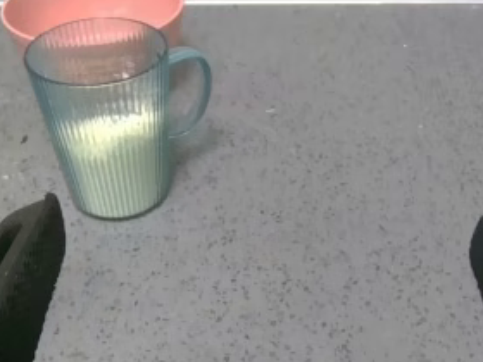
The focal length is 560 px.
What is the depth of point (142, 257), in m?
0.364
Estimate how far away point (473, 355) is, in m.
0.311
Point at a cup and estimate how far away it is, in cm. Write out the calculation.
Pixel: (99, 61)
Edges: (100, 17), (162, 198)
Size in pixels = √((162 − 100)² + (198 − 17)²) = 191 px
Physical size ≈ 12.3 cm
Distance from the camera = focal length × physical size / size in pixels = 560 × 12.3 / 191 = 36.1 cm
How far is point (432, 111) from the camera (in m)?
0.480
